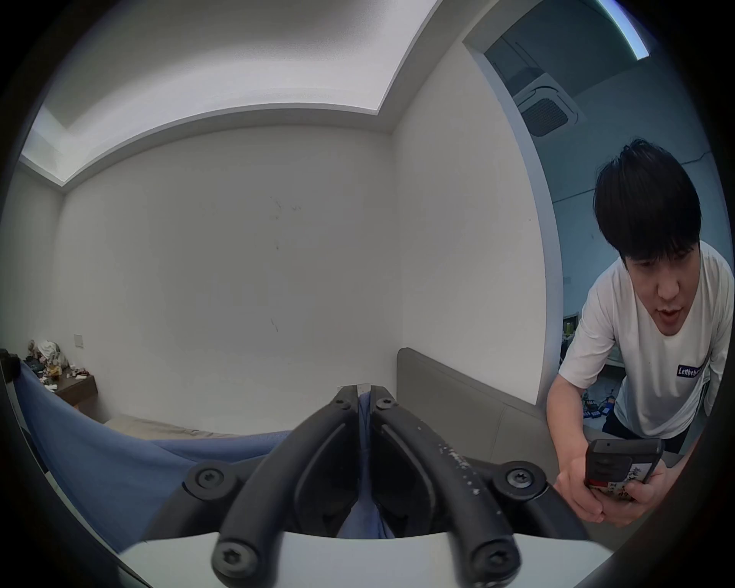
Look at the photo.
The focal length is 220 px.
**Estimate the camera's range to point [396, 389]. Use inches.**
46

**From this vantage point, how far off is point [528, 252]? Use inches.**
17

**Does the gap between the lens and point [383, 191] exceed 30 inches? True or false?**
True

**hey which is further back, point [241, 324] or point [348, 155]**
point [348, 155]

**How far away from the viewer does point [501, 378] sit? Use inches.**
20

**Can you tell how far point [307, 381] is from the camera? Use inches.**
42

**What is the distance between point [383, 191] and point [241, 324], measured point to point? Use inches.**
42

